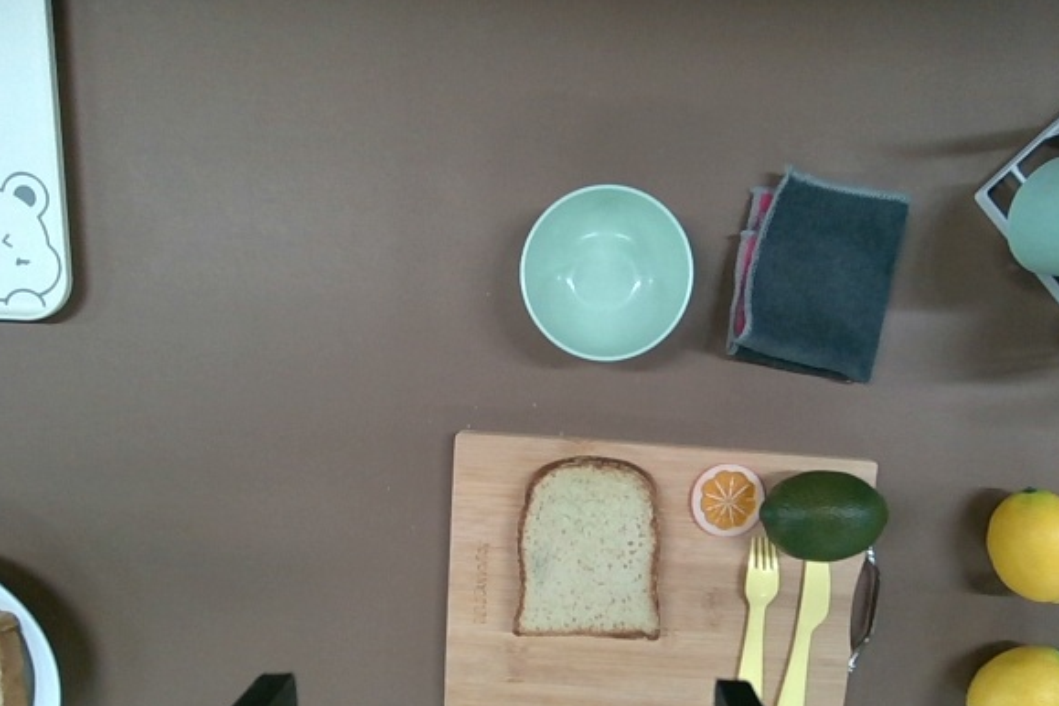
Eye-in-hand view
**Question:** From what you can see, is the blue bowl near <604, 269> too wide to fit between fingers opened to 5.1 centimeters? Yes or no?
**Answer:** Yes.

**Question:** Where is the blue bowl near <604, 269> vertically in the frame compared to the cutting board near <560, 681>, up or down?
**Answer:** up

